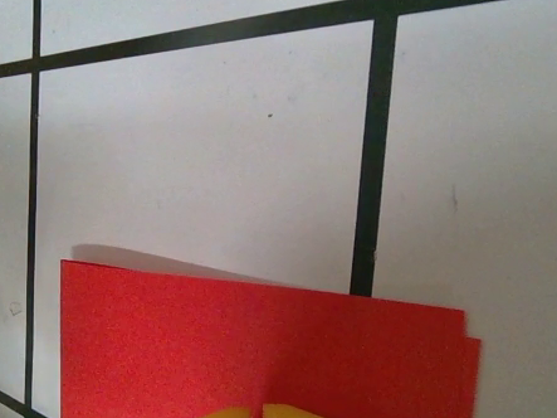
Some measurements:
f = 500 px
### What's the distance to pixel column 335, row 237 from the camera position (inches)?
3.4

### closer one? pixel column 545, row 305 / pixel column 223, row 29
pixel column 545, row 305

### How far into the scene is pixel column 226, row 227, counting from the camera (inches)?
3.9

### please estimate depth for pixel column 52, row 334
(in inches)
5.1

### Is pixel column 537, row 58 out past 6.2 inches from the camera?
no

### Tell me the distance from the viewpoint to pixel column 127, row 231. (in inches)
4.5

